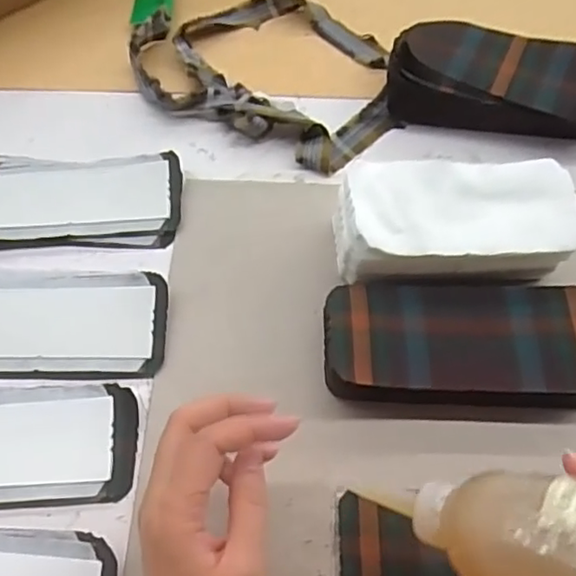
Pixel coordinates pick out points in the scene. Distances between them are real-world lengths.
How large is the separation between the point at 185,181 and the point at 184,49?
14.5cm

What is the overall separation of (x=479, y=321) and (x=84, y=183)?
0.309 m

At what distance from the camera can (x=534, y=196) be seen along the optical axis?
413mm

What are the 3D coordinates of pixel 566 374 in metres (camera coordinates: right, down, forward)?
(0.167, 0.052, 0.380)

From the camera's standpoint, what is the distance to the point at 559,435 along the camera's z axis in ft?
1.290

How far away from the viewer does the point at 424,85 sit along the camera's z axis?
48.5 cm

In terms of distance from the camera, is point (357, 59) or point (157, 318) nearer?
point (157, 318)

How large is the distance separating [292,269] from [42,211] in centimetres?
19.7

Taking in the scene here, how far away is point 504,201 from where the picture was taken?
41.2cm

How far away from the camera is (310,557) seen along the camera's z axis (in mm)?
353

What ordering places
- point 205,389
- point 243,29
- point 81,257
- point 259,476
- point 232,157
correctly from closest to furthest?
point 259,476, point 205,389, point 81,257, point 232,157, point 243,29

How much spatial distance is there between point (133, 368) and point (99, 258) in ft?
0.310

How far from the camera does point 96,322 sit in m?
0.416

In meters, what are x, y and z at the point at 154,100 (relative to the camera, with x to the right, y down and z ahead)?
(-0.113, -0.158, 0.514)

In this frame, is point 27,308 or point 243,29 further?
point 243,29

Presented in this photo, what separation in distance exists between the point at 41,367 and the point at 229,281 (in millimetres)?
142

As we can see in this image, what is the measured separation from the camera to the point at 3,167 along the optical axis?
0.485m

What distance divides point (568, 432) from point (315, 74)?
0.346m

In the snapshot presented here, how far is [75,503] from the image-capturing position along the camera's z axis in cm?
36.4

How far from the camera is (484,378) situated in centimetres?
38.0

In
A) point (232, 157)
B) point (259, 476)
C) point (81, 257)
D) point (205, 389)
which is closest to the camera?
point (259, 476)

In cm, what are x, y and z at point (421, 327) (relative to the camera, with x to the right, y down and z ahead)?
(8.4, 2.5, 39.6)

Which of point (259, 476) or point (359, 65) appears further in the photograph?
point (359, 65)
